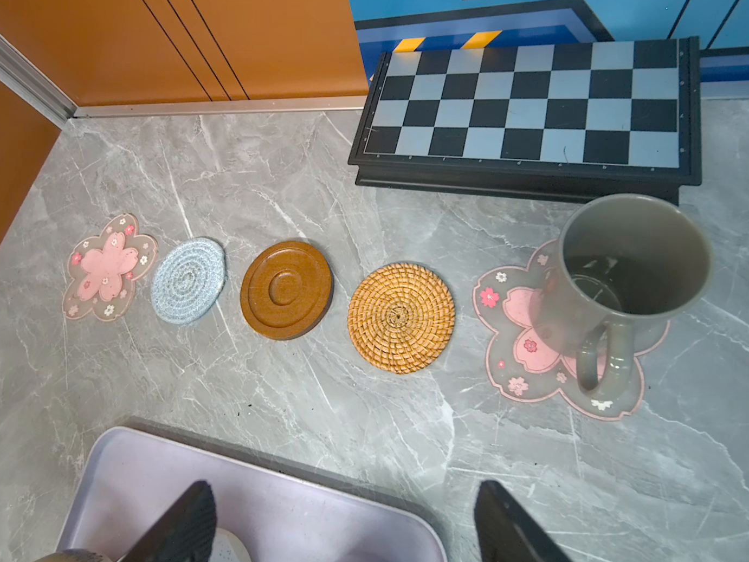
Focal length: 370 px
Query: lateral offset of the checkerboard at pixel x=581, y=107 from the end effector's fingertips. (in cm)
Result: 23.7 centimeters right
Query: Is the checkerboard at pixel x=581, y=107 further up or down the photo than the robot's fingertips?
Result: up
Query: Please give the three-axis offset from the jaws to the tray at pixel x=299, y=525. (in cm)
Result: 3.6 centimeters left; 23.7 centimeters down; 14.3 centimeters forward
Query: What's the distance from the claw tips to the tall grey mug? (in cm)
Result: ~30.1 centimeters
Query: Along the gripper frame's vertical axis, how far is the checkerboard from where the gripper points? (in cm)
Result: 7.6 centimeters up
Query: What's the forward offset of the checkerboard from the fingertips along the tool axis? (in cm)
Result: ~32.7 centimeters
